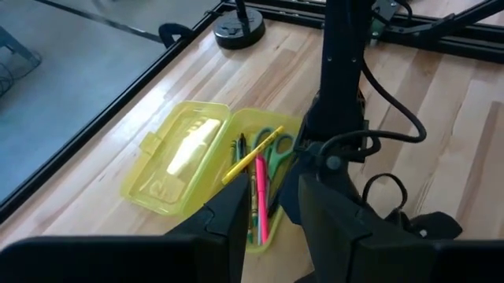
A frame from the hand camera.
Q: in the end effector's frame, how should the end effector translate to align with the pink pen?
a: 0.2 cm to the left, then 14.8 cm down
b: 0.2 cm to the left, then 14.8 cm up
a
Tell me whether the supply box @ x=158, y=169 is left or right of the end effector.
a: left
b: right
a
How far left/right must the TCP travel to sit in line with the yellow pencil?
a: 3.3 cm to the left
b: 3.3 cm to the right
a
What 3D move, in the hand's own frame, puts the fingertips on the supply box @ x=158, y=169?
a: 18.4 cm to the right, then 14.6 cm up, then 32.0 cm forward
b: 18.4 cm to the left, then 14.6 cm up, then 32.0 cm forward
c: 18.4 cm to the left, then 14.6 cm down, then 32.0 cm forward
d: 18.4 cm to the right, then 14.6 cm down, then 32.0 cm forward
c
